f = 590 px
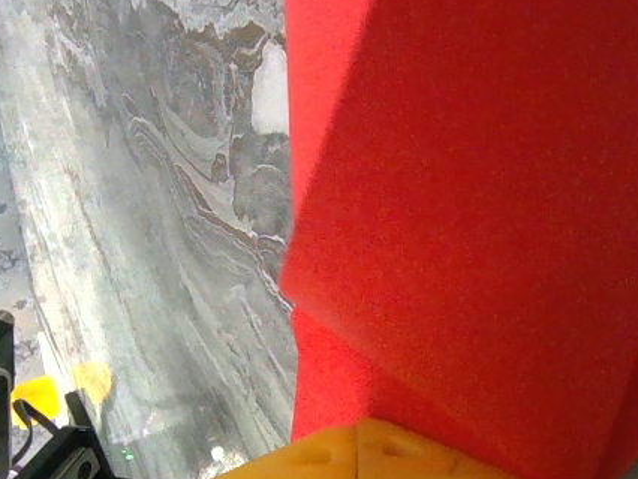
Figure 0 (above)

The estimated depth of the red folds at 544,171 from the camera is 6 centimetres.
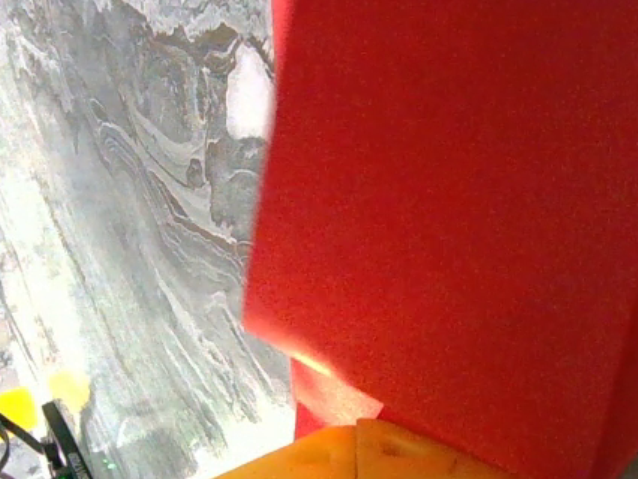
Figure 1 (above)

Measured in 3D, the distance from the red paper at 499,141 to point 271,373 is 8 centimetres.
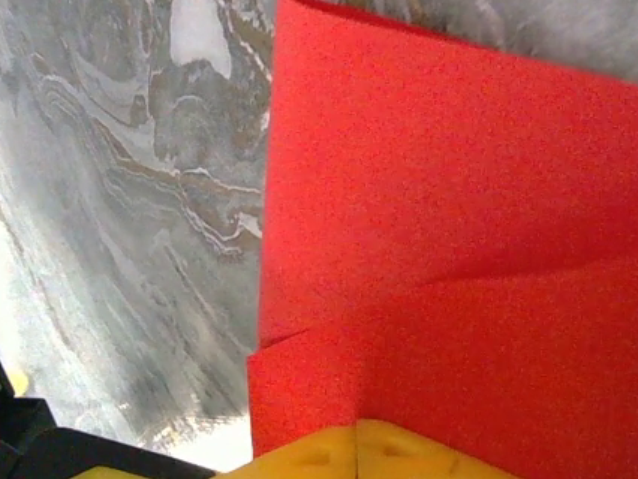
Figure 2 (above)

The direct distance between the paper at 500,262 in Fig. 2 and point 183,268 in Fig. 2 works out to 9 centimetres.
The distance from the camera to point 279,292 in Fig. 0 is 12 centimetres.
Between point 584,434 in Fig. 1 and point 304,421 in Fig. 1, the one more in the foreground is point 584,434 in Fig. 1.
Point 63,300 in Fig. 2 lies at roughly 22 centimetres from the camera.
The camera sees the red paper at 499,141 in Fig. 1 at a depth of 6 centimetres.
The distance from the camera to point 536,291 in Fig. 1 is 6 centimetres.
